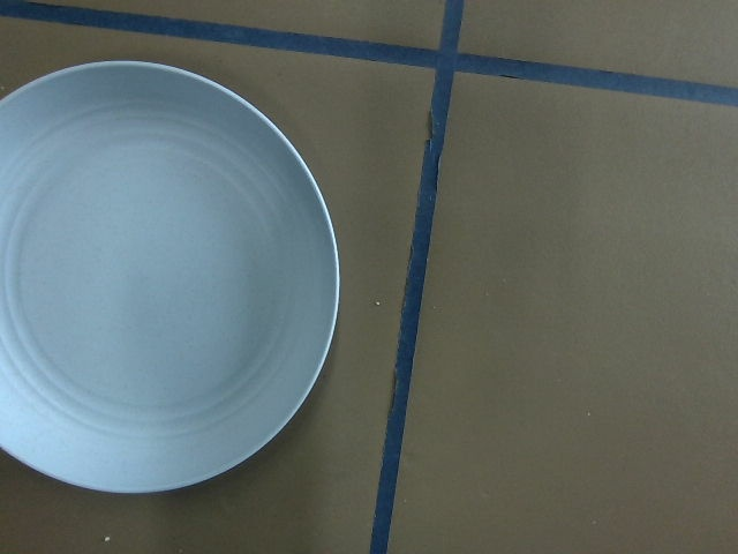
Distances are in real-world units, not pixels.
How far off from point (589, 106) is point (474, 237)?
0.097m

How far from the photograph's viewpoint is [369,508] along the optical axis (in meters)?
0.312

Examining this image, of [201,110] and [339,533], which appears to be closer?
[201,110]

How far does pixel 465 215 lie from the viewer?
303 millimetres

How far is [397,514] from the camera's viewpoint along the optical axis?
0.312 metres

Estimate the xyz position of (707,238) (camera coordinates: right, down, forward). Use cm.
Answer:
(19.1, -2.1, 30.1)

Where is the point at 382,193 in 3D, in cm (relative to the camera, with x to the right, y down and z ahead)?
(0.7, -4.7, 30.3)

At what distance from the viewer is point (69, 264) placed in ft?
0.984

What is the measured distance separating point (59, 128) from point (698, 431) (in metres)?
0.396

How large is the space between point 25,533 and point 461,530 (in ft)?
0.850

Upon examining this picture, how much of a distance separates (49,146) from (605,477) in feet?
1.193

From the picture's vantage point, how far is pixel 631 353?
1.002ft

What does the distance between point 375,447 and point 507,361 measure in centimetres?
9.1

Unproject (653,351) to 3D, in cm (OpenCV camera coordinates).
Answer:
(16.2, 4.4, 30.5)

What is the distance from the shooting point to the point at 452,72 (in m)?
0.299

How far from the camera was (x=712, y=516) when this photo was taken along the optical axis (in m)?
0.310

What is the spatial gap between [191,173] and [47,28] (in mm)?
119

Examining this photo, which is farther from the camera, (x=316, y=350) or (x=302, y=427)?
(x=302, y=427)

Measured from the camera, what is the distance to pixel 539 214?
0.302 m

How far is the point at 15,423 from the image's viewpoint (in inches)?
11.60
